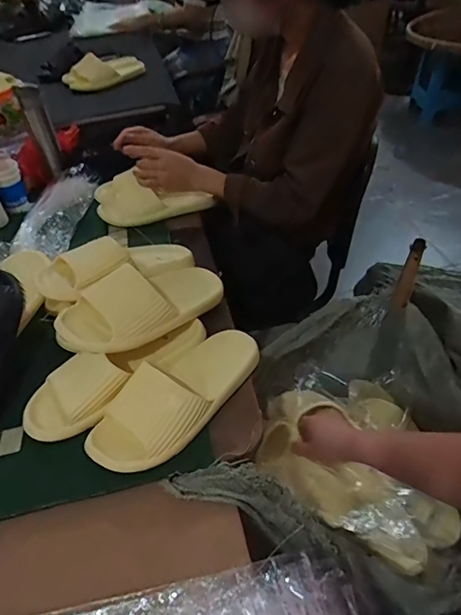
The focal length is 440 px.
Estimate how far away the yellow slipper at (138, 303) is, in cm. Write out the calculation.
Opposite edges: (62, 347), (207, 269)
Real span parallel to the image plane ≈ 23.3 cm
Apparent span = √((207 − 62)² + (347 − 269)²) = 165 px
Distance = focal length × real span ÷ apparent span = 440 × 23.3 ÷ 165 = 62.1 cm
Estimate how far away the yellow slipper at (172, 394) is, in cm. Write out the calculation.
Opposite edges: (235, 330), (108, 470)
Real span parallel to the image plane ≈ 24.0 cm
Apparent span = √((235 − 108)² + (470 − 330)²) = 189 px
Distance = focal length × real span ÷ apparent span = 440 × 24.0 ÷ 189 = 55.9 cm
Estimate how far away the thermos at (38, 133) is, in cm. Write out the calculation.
Opposite edges: (23, 82), (59, 177)
Real span parallel to the image plane ≈ 25.3 cm
Apparent span = √((59 − 23)² + (177 − 82)²) = 102 px
Distance = focal length × real span ÷ apparent span = 440 × 25.3 ÷ 102 = 109.1 cm
